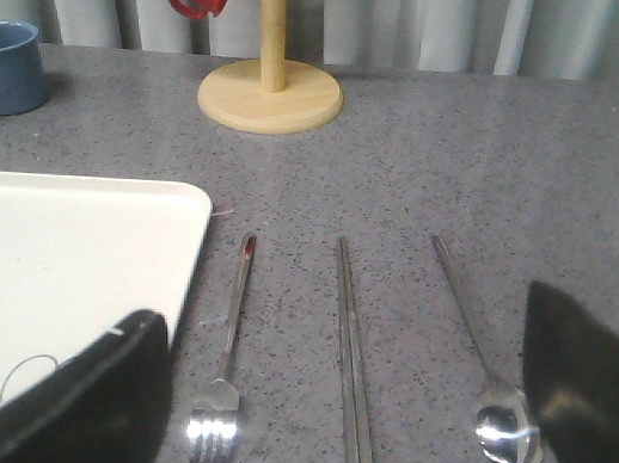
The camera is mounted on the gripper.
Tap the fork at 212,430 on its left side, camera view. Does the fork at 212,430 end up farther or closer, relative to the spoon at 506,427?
closer
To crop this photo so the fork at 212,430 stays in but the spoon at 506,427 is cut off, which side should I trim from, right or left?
right
